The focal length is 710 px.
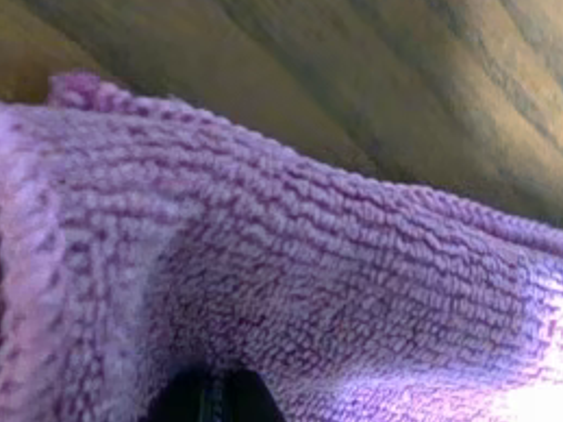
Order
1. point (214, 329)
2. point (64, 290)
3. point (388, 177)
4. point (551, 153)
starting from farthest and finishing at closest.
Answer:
point (551, 153) → point (388, 177) → point (214, 329) → point (64, 290)

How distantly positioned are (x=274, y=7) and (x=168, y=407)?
0.171 ft

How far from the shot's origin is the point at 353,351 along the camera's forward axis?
0.11 metres

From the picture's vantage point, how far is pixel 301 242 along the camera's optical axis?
93 mm

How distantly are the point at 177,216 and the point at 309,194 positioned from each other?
21 mm

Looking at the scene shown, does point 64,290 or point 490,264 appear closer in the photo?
point 64,290

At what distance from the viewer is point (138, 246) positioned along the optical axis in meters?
0.08

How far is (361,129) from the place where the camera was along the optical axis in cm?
10.8

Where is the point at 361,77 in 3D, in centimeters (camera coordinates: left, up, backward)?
(-1.2, 2.0, -10.5)

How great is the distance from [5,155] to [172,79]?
0.085 ft

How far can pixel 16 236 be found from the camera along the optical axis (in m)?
0.07

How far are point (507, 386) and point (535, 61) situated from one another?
0.06 meters

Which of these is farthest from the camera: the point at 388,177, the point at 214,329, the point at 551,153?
the point at 551,153

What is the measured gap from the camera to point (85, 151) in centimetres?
7.3

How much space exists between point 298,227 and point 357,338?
2.5 cm

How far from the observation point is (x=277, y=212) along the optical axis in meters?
0.09

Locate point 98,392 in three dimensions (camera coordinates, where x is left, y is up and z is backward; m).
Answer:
(0.020, -0.020, -0.078)

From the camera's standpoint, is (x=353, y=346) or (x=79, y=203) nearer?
(x=79, y=203)

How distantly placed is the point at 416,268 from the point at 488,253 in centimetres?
1.8

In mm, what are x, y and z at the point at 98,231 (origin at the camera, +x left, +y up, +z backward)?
(19, -2, -72)

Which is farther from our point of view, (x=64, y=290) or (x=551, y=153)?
(x=551, y=153)

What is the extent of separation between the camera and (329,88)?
0.334ft

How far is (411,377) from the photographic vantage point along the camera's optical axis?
4.77 inches
